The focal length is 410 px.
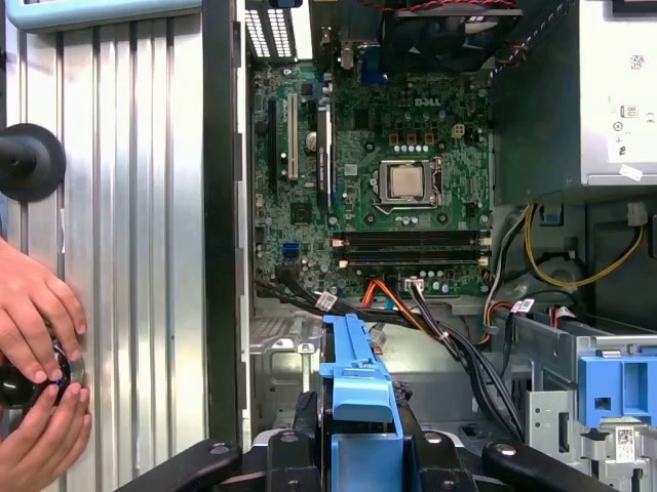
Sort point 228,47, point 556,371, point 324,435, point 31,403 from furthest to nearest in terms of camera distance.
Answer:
point 31,403, point 556,371, point 228,47, point 324,435

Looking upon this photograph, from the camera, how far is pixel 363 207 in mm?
419

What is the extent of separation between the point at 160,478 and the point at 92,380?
41.8 centimetres

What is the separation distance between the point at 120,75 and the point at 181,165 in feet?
0.39

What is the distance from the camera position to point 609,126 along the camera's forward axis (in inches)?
10.98

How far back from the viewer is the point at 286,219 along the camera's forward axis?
41.8cm

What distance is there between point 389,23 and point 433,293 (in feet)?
0.84

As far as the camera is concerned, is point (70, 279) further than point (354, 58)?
Yes

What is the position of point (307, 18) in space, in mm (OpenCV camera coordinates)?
(-18, -194, 337)

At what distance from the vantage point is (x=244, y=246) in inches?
10.59

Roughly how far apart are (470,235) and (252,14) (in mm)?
286

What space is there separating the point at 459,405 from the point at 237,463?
15.45 inches

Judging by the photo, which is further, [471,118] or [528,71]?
[471,118]

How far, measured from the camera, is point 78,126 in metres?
0.44

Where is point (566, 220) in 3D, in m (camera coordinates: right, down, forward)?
(0.254, -0.032, 0.430)

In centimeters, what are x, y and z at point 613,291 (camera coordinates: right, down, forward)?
(27.4, 3.9, 38.6)

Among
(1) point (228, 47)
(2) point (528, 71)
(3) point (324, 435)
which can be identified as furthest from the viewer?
(2) point (528, 71)

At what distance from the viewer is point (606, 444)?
275mm

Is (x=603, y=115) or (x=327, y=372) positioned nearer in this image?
(x=327, y=372)

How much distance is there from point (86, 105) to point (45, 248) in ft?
0.53

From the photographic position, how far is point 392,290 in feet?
1.27

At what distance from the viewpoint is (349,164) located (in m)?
0.42

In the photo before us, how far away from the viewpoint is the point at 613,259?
15.26 inches
